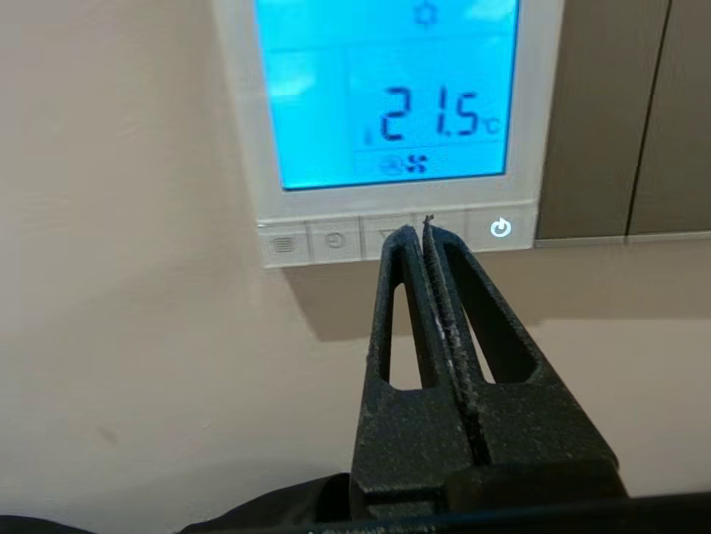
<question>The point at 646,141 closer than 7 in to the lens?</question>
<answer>yes</answer>
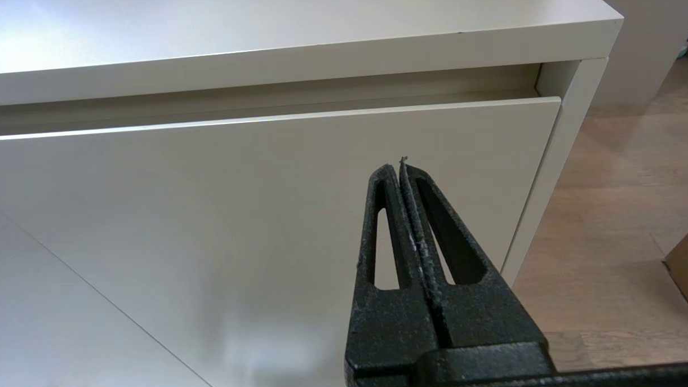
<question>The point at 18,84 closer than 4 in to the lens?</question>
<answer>no</answer>
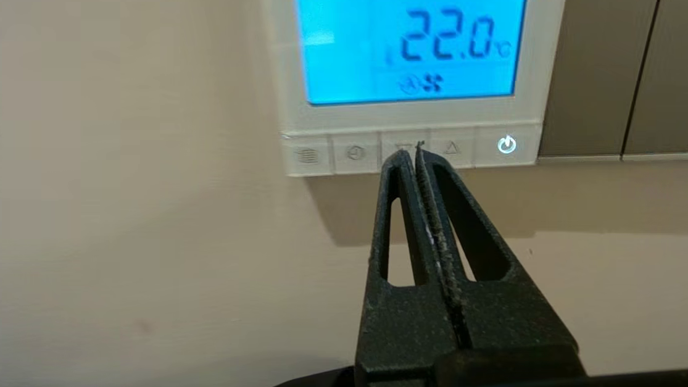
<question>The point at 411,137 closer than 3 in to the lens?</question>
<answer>no</answer>
